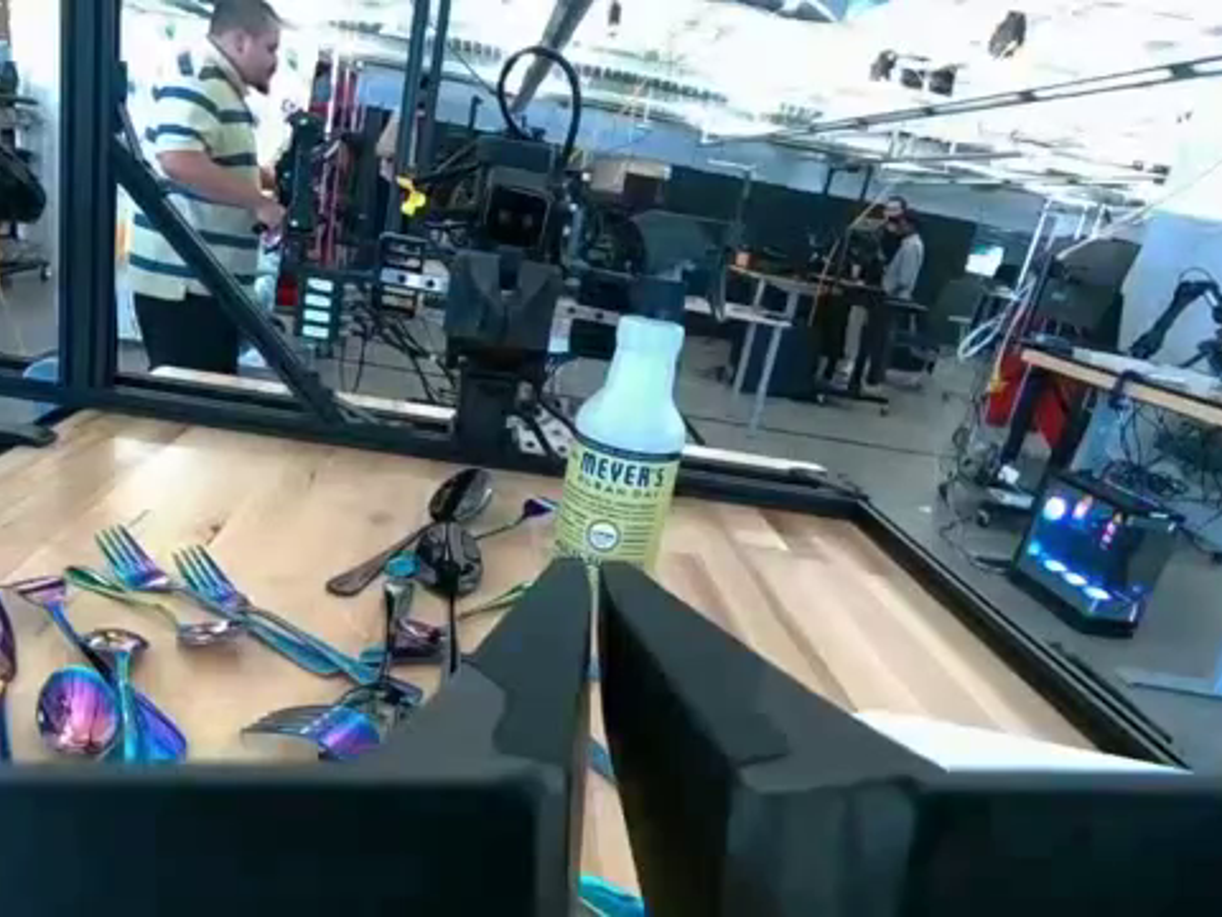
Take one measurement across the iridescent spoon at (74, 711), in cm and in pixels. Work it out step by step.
Real size ≈ 3.2 cm
Opposite edges: (36, 711), (115, 711)
Apparent size = 115 - 36 = 79 px
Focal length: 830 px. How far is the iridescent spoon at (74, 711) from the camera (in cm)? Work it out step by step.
Distance = focal length * real size / apparent size = 830 * 3.2 / 79 = 33.6 cm
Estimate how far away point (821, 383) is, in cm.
552.3
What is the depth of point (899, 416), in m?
5.64
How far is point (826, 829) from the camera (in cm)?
4.7
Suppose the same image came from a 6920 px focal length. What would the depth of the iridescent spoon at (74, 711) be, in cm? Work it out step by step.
Distance = focal length * real size / apparent size = 6920 * 3.2 / 79 = 280.3 cm
